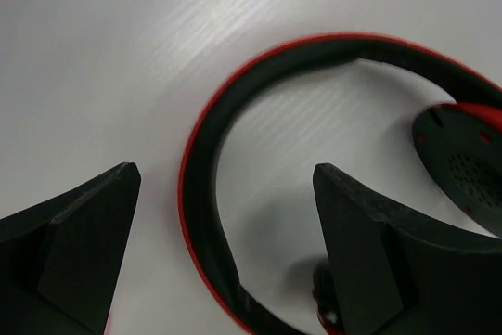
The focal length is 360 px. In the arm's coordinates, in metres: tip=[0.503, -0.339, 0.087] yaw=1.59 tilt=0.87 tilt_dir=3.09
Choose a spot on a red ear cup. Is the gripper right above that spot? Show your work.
Red ear cup: at (473, 148)
Going straight down, the gripper lands at: (220, 159)
Offset right in the image ≈ 0.122 m
Offset up in the image ≈ 0.007 m
Image right, in the arm's axes = (cos(yaw), sin(yaw)) = (cos(1.59), sin(1.59)) = (-0.019, 1.000)
Image up, in the arm's axes = (-sin(yaw), cos(yaw)) = (-1.000, -0.019)
Move = offset right × image right + offset up × image up = 0.122 × (-0.019, 1.000) + 0.007 × (-1.000, -0.019) = (-0.009, 0.122) m
Goal = tip + move = (0.503, -0.339) + (-0.009, 0.122) = (0.494, -0.217) m
Length of the move = √((-0.009)² + 0.122²) = 0.122 m
Lined up (within 0.02 m)? 0.122 ≥ 0.02, so no
